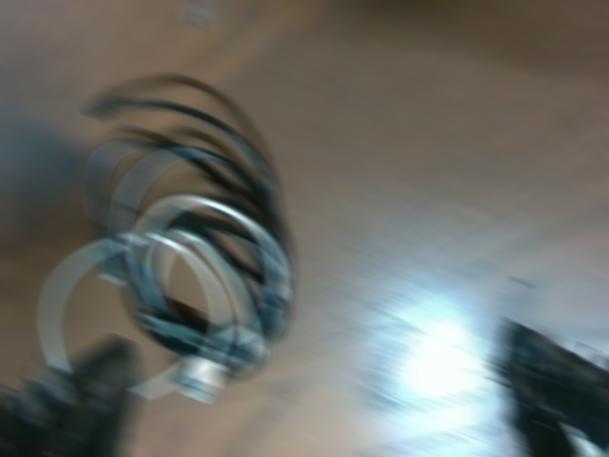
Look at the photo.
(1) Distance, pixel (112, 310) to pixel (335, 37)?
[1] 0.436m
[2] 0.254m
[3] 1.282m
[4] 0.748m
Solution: 2
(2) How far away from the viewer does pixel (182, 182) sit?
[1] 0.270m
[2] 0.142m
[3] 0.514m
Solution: 1
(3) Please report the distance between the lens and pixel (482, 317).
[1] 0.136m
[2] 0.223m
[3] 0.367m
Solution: 2
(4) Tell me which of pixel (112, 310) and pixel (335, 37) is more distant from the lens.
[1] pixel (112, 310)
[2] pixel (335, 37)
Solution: 1
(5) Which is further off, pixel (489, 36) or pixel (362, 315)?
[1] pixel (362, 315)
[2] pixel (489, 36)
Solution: 1
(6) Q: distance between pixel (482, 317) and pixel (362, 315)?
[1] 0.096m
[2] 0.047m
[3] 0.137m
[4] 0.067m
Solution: 4
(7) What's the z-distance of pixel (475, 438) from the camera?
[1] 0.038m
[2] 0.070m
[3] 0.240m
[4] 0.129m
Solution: 3
